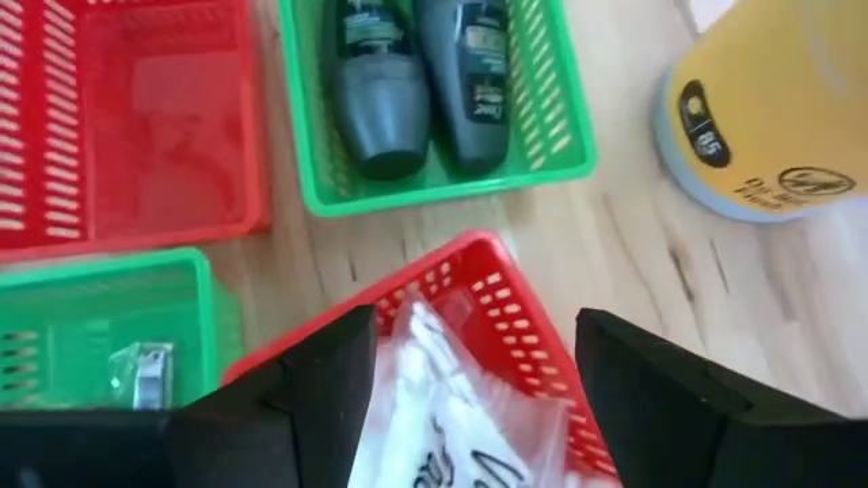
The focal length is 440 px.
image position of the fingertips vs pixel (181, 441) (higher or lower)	Higher.
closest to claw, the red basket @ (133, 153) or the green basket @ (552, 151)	The green basket.
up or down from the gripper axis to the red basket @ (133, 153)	Up.
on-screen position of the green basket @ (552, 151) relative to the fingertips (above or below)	Above.
